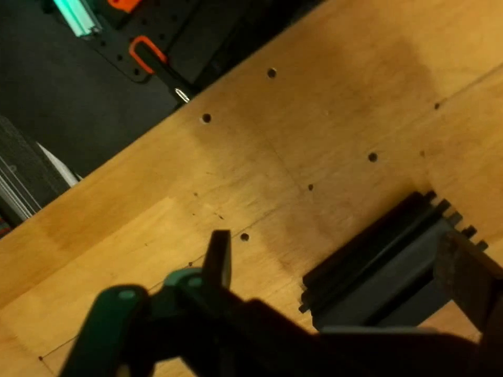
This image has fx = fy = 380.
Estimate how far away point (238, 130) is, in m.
0.40
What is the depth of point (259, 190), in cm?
41.0
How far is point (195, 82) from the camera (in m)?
0.47
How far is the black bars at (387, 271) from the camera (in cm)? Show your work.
True size ≈ 11.0 cm
Edges: (359, 234), (423, 320)
Size in pixels = √((423 − 359)² + (320 − 234)²) = 107 px
Distance = focal length × true size / size in pixels = 380 × 11.0 / 107 = 39.1 cm
